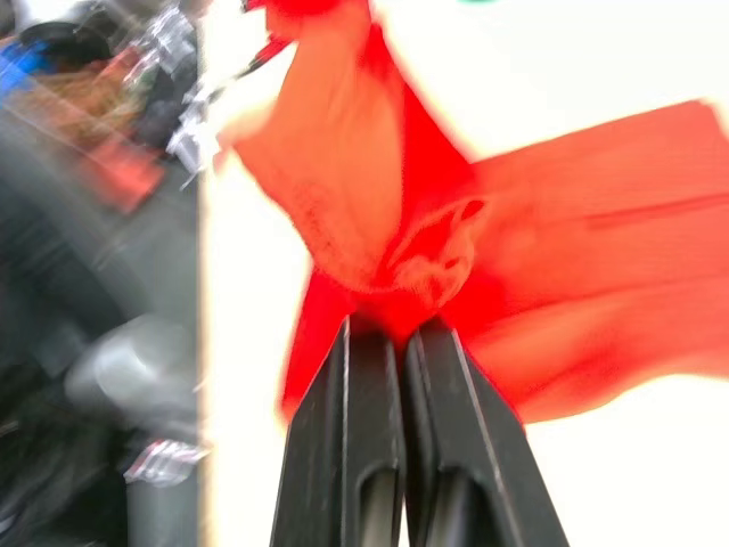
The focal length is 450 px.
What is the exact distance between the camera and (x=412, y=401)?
0.218 ft

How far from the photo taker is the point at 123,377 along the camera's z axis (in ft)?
1.61

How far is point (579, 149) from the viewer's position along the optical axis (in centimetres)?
27.4

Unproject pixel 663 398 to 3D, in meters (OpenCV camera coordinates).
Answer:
(0.127, 0.055, 0.190)

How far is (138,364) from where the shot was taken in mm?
499

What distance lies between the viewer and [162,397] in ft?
1.60

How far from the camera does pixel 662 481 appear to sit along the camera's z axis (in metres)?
0.18

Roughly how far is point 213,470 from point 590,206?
24.8 cm

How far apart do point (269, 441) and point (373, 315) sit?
0.18 meters

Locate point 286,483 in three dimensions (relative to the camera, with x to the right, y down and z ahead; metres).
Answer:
(-0.011, 0.029, 0.060)

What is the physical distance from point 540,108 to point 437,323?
32.3cm

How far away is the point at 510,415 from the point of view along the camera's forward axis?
0.210 feet

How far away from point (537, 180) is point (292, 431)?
0.781 ft

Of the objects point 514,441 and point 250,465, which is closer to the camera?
point 514,441

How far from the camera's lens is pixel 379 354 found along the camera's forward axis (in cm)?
7.1

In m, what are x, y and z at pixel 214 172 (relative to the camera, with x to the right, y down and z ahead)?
(-0.148, -0.095, 0.438)

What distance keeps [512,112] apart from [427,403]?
33.8cm

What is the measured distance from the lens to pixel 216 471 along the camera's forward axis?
9.21 inches
